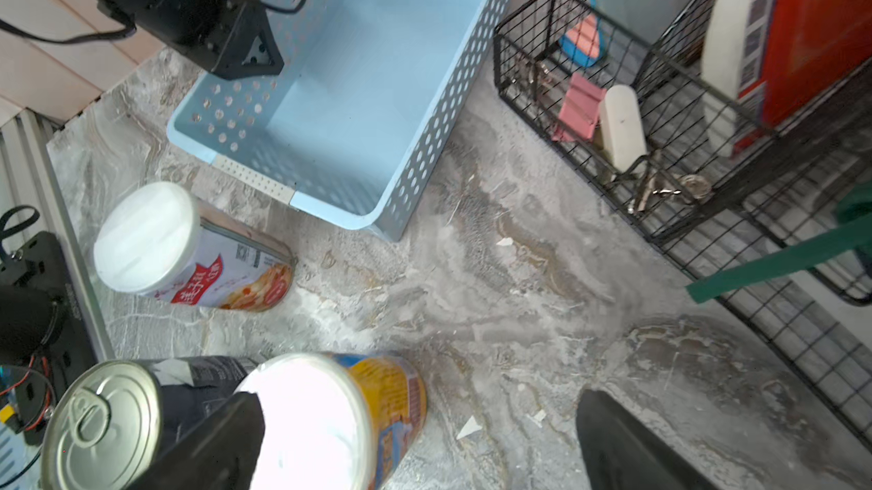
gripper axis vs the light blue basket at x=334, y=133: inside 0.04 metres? No.
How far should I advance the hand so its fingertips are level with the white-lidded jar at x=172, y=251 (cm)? 11.1 centimetres.
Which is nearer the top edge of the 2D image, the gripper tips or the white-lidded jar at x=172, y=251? The white-lidded jar at x=172, y=251.
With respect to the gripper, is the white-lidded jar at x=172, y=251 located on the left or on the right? Left.
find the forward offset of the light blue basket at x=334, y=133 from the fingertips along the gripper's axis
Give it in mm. 291 millimetres.
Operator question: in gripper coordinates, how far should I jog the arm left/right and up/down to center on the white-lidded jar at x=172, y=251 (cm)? Left: 15.0 centimetres / down: 2.4 centimetres.
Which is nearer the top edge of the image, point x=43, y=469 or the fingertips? The fingertips.
